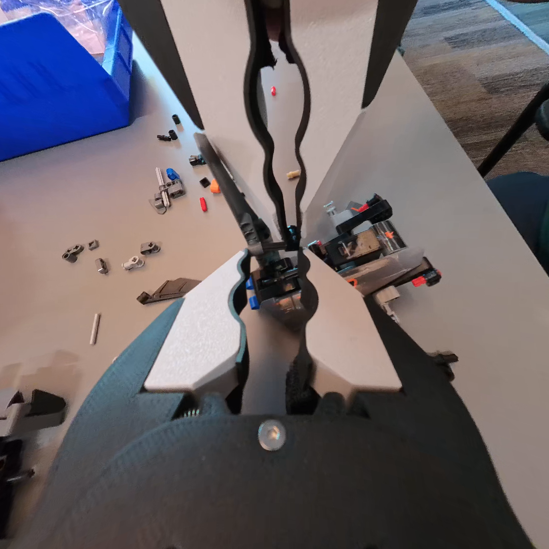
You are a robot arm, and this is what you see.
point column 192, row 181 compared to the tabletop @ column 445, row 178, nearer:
the tabletop @ column 445, row 178
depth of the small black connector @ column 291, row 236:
0.131 m
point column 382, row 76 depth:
0.075 m
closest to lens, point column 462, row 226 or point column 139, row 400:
point column 139, row 400
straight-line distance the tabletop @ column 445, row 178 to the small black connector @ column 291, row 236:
0.167 m
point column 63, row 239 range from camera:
0.226 m
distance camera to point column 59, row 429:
0.156 m
